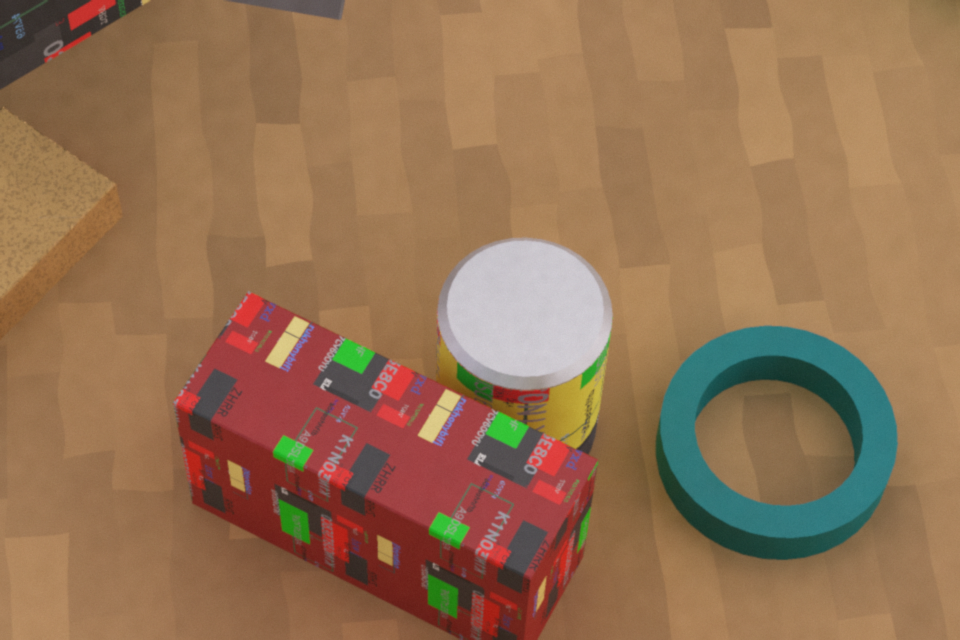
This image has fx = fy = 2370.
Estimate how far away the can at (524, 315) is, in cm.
101.9
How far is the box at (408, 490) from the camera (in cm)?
104.2
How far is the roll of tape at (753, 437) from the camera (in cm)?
106.1
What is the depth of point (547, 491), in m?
0.966
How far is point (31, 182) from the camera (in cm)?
111.6
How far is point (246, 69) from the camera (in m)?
1.187
